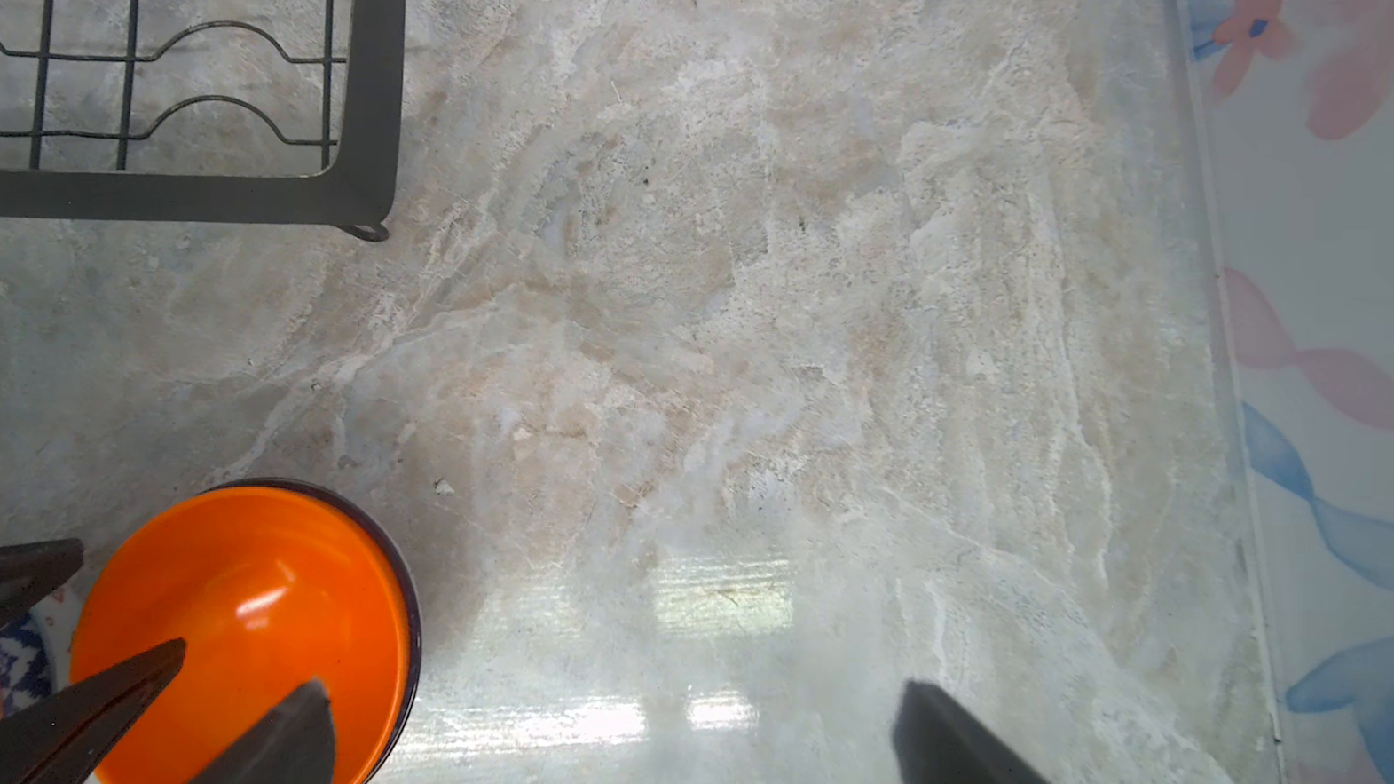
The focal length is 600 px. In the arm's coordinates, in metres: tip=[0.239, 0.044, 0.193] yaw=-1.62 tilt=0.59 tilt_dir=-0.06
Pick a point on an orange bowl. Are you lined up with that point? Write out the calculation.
Orange bowl: at (263, 573)
Going straight down, the gripper lands at: (607, 542)
Offset right in the image ≈ -0.135 m
Offset up in the image ≈ -0.005 m
Image right, in the arm's axes = (cos(yaw), sin(yaw)) = (cos(-1.62), sin(-1.62)) = (-0.049, -0.999)
Image up, in the arm's axes = (-sin(yaw), cos(yaw)) = (0.999, -0.049)
Move = offset right · image right + offset up · image up = -0.135 · (-0.049, -0.999) + (-0.005) · (0.999, -0.049) = (0.002, 0.135) m
New position = tip + move = (0.239, 0.044) + (0.002, 0.135) = (0.241, 0.179) m
Distance to move = √(0.002² + 0.135²) = 0.135 m
Lined up (within 0.02 m)? 0.135 ≥ 0.02, so no
